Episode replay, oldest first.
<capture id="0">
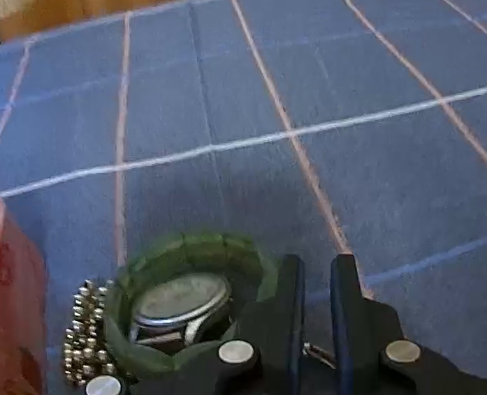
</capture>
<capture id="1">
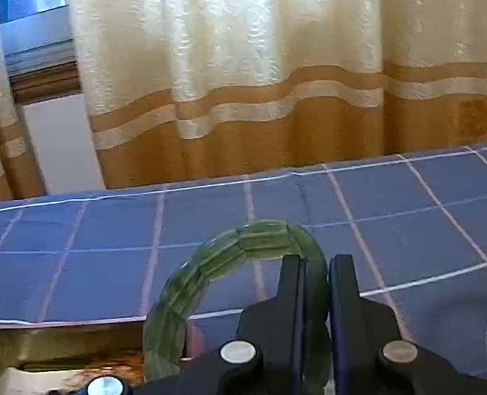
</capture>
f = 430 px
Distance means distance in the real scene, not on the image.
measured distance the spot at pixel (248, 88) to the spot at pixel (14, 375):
58.7 centimeters
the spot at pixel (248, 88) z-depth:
71.9 centimeters
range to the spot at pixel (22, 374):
25.2 centimeters
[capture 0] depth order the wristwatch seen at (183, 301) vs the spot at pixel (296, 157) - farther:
The spot at pixel (296, 157)
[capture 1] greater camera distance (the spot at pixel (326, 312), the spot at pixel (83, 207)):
The spot at pixel (83, 207)
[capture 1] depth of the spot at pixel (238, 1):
64.9 centimeters
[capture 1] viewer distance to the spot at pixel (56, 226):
41.6 centimeters
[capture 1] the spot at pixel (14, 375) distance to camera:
25.0 centimeters
